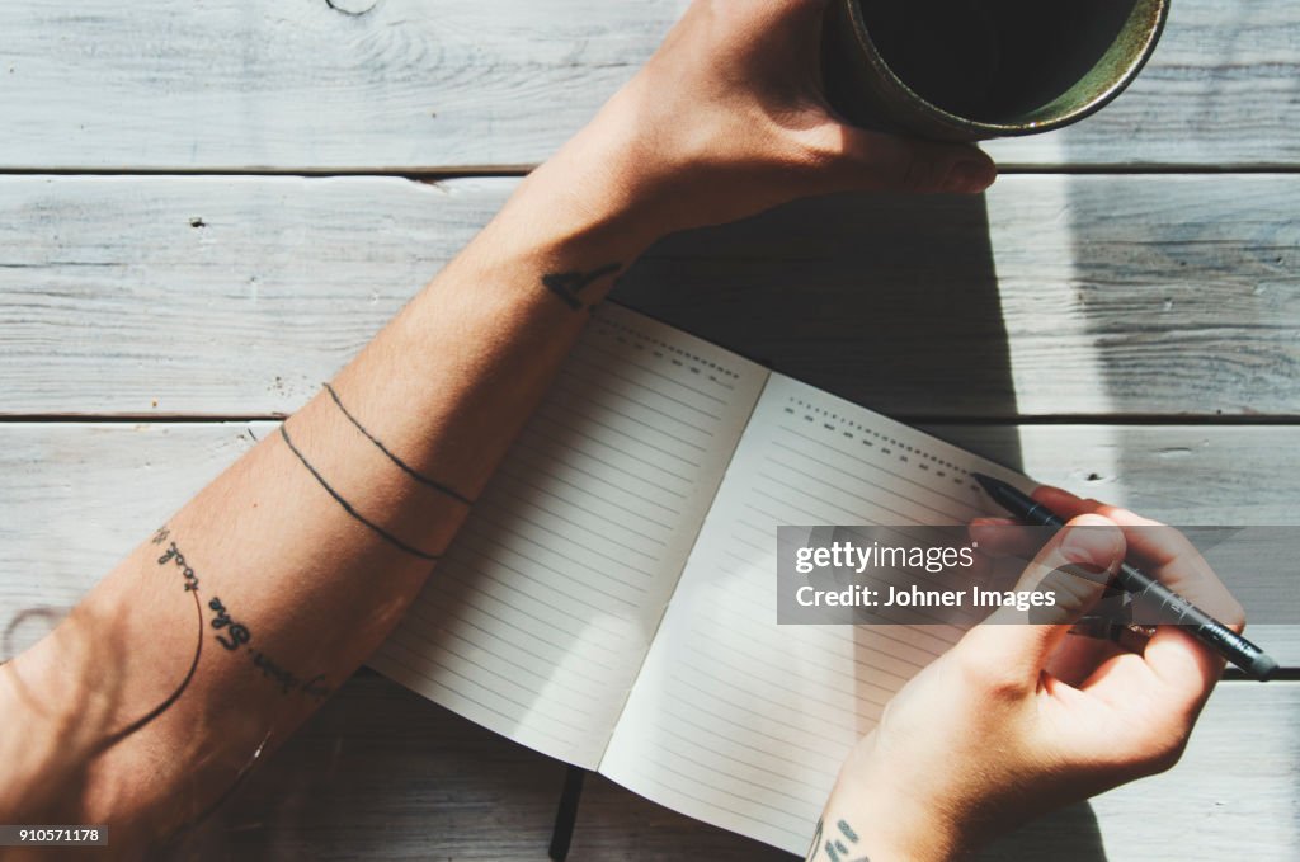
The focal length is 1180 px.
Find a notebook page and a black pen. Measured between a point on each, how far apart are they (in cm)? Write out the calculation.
Notebook page: pixel (764, 676), depth ~ 50.4 cm
Black pen: pixel (1143, 588), depth ~ 45.9 cm
Difference in the image plane ~ 14.9 cm
Depth difference = 50.4 - 45.9 = 4.5 cm
Straight-line distance = sqrt(difference in the image plane**2 + depth difference**2) = sqrt(14.9**2 + 4.5**2) = 15.6 cm
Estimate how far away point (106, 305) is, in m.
0.54
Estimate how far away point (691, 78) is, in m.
0.46
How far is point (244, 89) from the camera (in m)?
0.54
